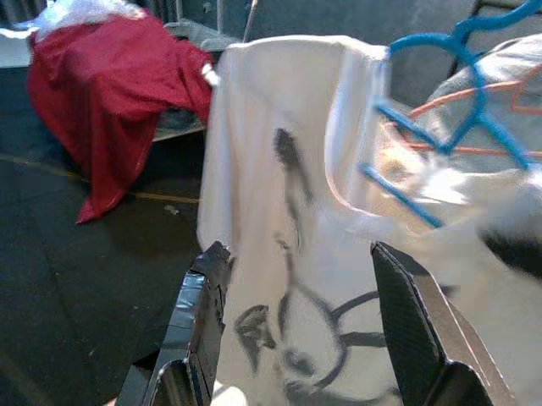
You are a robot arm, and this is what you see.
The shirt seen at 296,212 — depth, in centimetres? Around 30.6 cm.
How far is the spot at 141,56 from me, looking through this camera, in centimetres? Estimated at 100.1 cm.
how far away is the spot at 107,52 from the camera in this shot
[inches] Somewhere near 37.4 in.
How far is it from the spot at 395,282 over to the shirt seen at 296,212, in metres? Roughly 0.217 m in a straight line.
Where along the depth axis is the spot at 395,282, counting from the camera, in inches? Estimated at 3.5 in.
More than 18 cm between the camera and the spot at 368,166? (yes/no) yes
